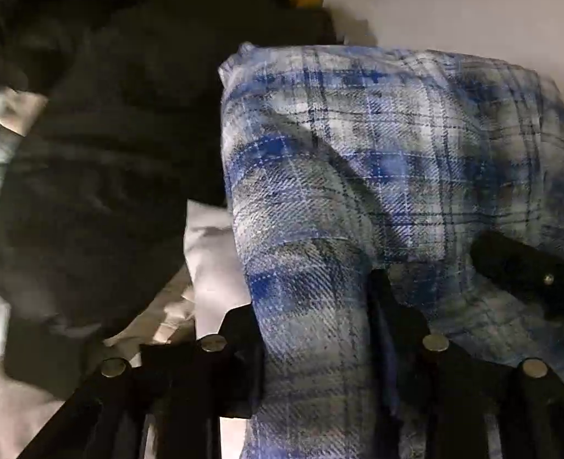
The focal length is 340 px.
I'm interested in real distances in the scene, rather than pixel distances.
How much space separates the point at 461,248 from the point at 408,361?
76mm

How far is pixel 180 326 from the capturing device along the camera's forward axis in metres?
0.309

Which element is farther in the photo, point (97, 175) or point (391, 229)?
point (97, 175)

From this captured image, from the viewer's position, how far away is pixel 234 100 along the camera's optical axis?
0.129m

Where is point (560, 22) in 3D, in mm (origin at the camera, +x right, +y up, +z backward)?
(460, 334, -337)

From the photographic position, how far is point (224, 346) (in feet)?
0.267

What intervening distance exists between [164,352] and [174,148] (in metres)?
0.223

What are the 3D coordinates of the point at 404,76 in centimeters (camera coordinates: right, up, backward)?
(5.2, 6.5, -12.7)

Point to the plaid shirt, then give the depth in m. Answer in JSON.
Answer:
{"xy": [376, 176], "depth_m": 0.122}

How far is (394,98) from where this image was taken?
4.94 inches

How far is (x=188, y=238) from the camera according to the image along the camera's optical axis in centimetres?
27.7

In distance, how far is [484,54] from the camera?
467mm

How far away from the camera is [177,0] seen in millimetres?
258

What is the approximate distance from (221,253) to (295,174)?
0.154 metres

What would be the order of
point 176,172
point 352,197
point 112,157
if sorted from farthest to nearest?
point 176,172 → point 112,157 → point 352,197

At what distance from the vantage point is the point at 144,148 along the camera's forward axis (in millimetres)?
251

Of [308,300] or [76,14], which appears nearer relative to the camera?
[308,300]

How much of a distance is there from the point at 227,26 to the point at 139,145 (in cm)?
15.5
